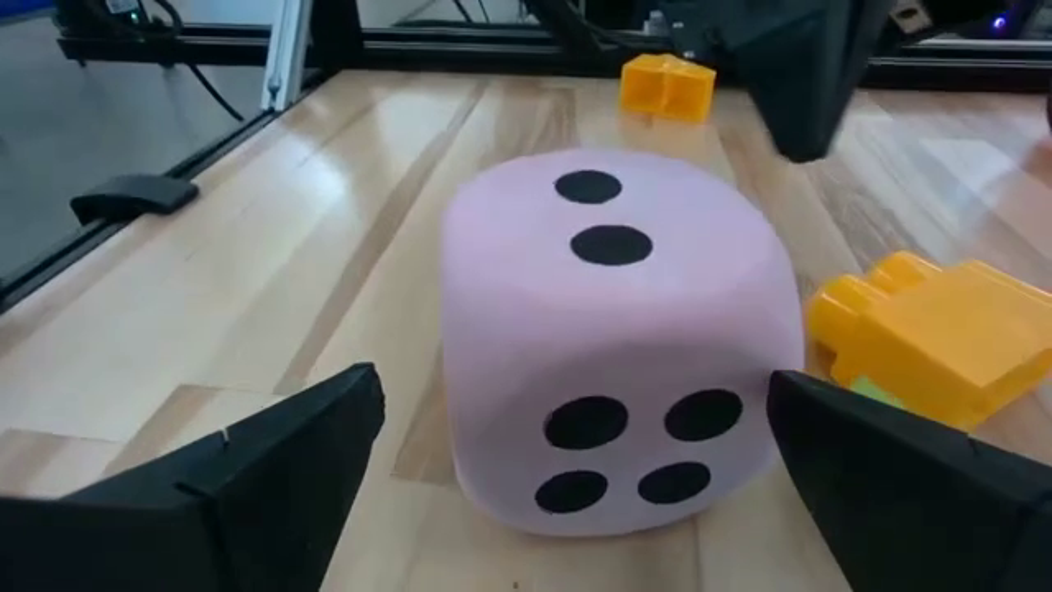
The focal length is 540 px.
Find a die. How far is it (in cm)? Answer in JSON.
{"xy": [622, 328], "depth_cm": 9.7}
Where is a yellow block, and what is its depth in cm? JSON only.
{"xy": [666, 84], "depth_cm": 38.2}
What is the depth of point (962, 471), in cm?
6.5
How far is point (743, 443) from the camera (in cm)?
12.1
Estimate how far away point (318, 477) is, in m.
0.082
